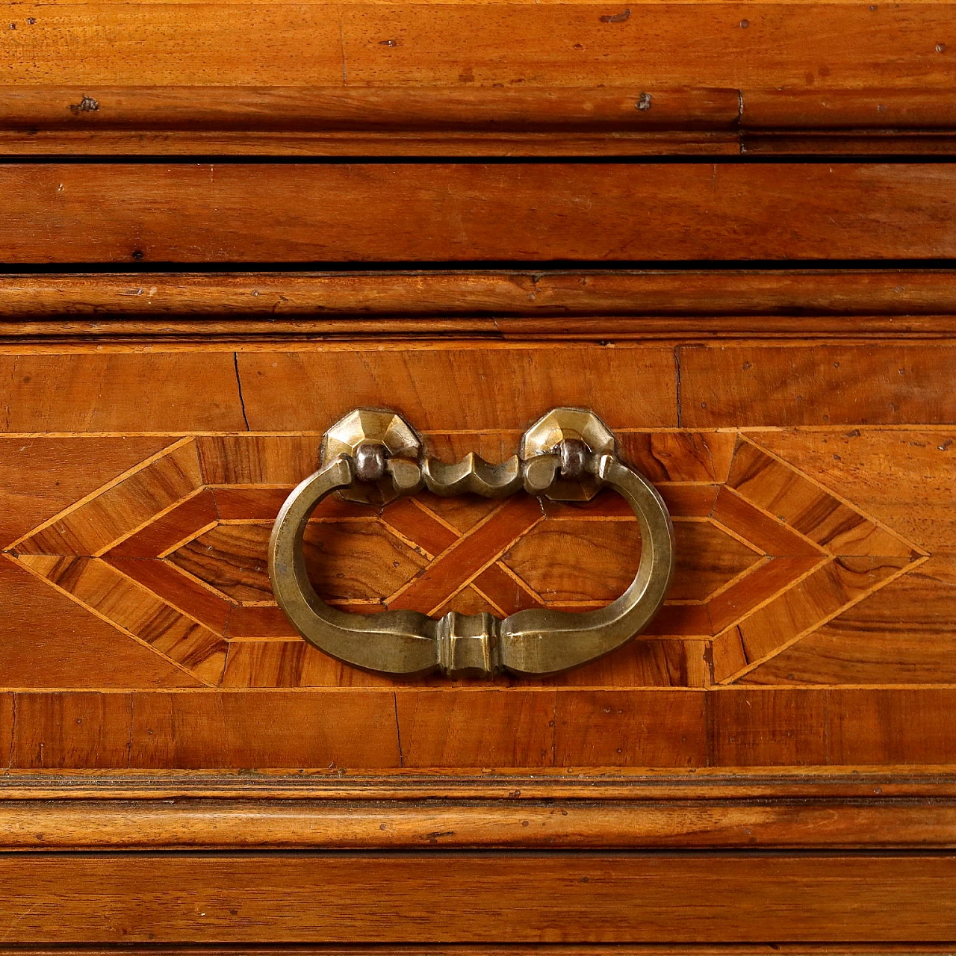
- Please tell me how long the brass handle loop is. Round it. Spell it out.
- Four inches.
